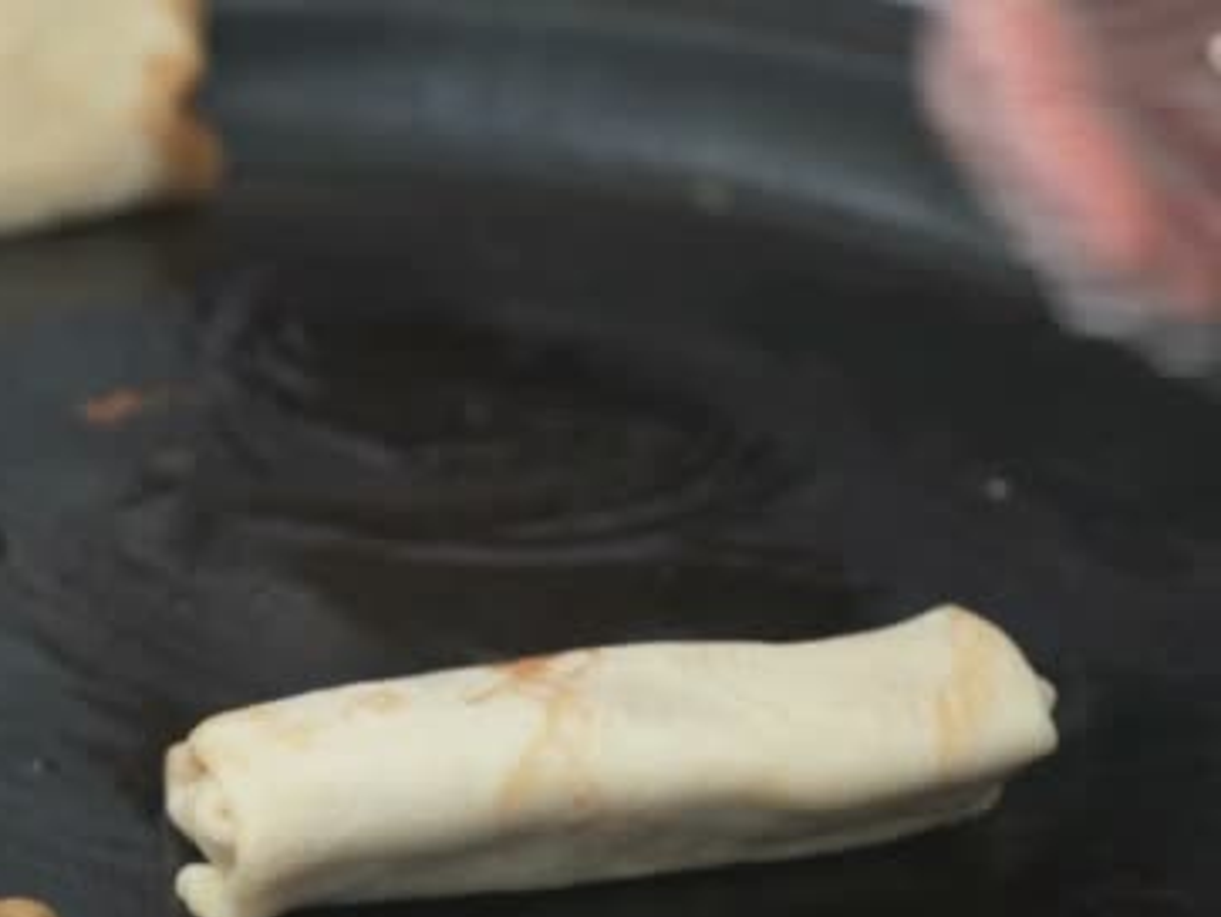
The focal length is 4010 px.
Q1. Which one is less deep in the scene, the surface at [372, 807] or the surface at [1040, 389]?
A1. surface at [372, 807]

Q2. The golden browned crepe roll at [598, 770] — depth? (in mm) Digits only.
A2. 518

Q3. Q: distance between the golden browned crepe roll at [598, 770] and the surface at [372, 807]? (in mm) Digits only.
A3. 30

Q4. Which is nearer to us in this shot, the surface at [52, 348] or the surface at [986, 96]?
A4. surface at [986, 96]

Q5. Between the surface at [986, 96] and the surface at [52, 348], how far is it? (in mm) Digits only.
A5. 198

